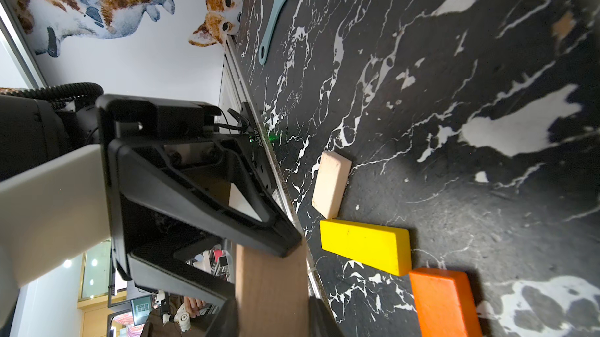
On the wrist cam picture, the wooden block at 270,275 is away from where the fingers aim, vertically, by 2 centimeters up.
